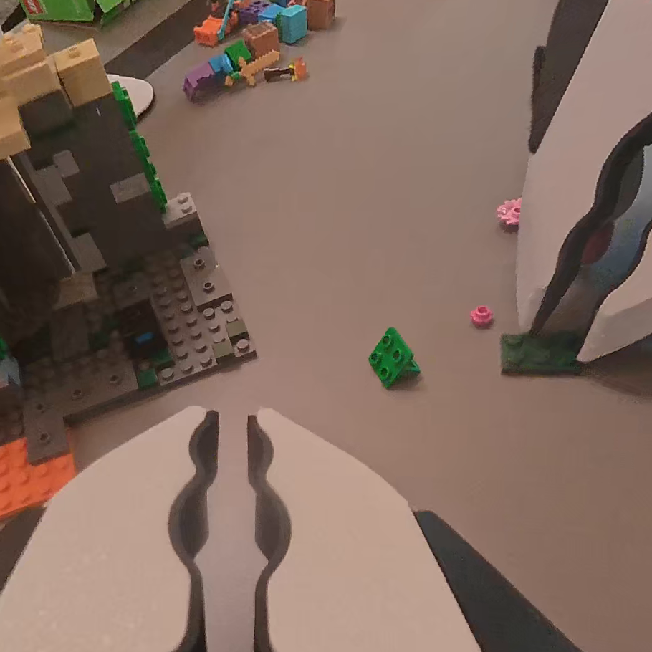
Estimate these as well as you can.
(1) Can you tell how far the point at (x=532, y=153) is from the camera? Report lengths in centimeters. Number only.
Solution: 21.0
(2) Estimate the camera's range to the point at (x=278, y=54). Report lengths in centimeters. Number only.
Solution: 38.4
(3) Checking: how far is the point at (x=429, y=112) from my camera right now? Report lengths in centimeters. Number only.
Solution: 33.4
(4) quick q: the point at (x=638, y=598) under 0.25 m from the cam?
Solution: Yes
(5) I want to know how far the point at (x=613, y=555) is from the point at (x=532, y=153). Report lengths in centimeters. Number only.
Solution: 12.5
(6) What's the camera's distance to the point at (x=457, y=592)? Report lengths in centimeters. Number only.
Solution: 7.8
